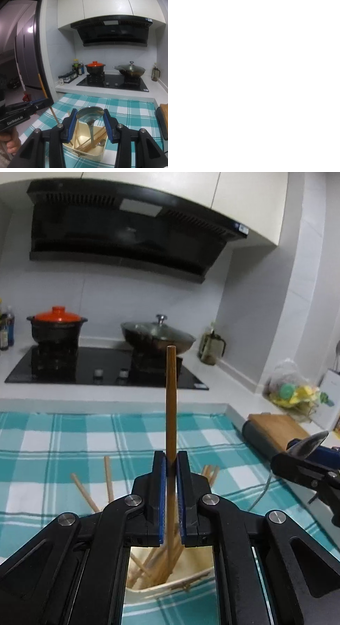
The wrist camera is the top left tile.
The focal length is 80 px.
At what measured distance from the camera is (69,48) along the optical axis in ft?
3.55

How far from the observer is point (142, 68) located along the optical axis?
67.7 cm

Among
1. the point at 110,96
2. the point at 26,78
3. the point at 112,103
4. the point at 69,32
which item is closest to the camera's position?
the point at 112,103

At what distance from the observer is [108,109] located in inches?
20.68

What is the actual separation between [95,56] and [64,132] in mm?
1175

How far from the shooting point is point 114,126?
71 mm

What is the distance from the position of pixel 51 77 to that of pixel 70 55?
0.47 meters

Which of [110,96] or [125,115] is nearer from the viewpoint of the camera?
[125,115]

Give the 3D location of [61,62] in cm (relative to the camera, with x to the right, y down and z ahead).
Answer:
(-29.2, -27.0, 96.0)

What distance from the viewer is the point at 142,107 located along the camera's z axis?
46.1cm

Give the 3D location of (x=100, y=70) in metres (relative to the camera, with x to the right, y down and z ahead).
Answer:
(0.185, -0.152, 0.881)

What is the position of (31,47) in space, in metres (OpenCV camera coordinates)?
(-0.679, -0.478, 0.770)

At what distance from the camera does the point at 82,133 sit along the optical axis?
337 mm

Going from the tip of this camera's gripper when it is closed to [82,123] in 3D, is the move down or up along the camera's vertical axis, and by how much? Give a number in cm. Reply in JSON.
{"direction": "down", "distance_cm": 12.4}

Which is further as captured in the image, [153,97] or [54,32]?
[54,32]

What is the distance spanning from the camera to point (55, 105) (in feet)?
2.17

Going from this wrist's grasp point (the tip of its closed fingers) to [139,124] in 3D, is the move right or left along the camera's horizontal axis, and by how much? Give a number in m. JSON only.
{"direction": "right", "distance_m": 0.321}

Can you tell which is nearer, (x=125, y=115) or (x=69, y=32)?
(x=125, y=115)

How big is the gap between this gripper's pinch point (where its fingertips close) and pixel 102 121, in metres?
0.38

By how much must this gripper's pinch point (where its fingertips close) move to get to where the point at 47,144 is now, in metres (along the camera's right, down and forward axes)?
(-0.175, 0.210, 0.120)

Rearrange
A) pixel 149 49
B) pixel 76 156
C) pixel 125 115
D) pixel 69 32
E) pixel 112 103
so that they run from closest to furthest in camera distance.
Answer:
pixel 76 156, pixel 125 115, pixel 112 103, pixel 149 49, pixel 69 32

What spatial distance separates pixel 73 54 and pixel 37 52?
2.007ft

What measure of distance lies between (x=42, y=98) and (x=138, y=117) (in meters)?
1.19

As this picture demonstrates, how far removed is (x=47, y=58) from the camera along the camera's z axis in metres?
0.75

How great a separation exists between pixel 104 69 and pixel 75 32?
771 millimetres

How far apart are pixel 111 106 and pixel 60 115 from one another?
0.39 metres

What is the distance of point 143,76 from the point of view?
2.907ft
